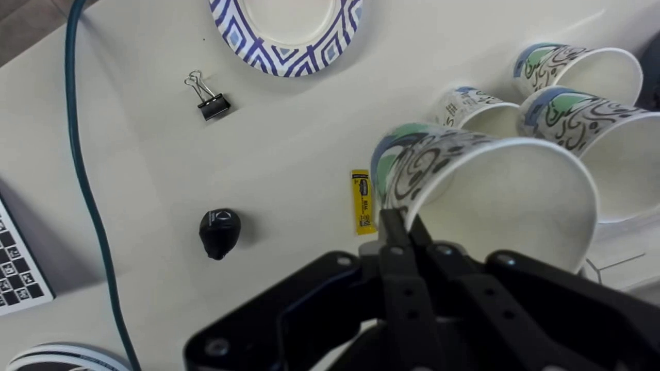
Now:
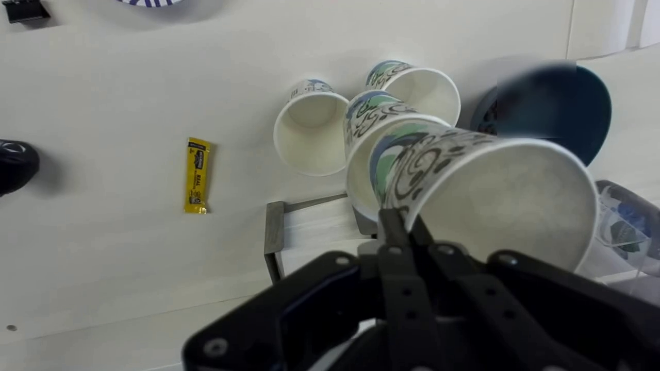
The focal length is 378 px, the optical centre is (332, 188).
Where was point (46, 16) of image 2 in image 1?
[229, 106]
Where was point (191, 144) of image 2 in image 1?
[354, 176]
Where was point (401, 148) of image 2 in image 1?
moved
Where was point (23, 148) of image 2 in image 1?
[229, 214]
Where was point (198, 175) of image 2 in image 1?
[365, 201]
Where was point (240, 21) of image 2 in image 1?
[381, 57]
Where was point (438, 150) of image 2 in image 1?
moved
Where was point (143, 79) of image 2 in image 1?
[307, 133]
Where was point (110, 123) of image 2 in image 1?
[286, 176]
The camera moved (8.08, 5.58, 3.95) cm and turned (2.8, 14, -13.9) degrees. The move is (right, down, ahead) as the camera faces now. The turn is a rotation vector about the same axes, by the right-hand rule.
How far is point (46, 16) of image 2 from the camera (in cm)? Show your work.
In image 1: (229, 106)
Lens distortion: small
Corrected for the turn = (229, 106) rotated by (-2.8, -14, 13.9) degrees = (147, 82)
Disparity in x = 147 - 46 = 101 px
Pixels from centre = 147 - 332 = -185 px
Depth = (focal length · move right - pixels from centre · move ahead) / disparity = (378 · 8.08 - (-185) · 3.95) / 101 = (3054.24 - (-730.75)) / 101 = 3784.99 / 101 = 37.5 cm
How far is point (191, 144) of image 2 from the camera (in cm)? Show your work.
In image 1: (354, 176)
Lens distortion: small
Corrected for the turn = (354, 176) rotated by (-2.8, -14, 13.9) degrees = (262, 189)
Disparity in x = 262 - 191 = 71 px
Pixels from centre = 262 - 332 = -70 px
Depth = (focal length · move right - pixels from centre · move ahead) / disparity = (378 · 8.08 - (-70) · 3.95) / 71 = (3054.24 - (-276.5)) / 71 = 3330.74 / 71 = 46.9 cm
